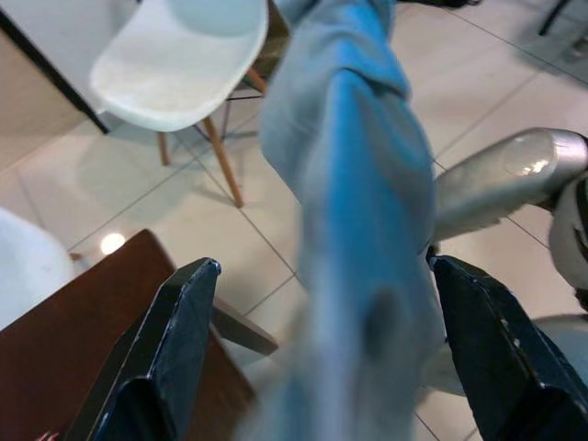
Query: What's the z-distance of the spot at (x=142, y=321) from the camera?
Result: About 7.9 cm.
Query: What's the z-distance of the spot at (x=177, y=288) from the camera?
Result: About 8.7 cm.
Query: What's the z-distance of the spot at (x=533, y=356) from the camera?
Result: About 6.9 cm.
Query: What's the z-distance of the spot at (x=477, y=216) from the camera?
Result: About 38.7 cm.
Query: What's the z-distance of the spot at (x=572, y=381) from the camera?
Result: About 6.5 cm.
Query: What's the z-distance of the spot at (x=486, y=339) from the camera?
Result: About 8.0 cm.
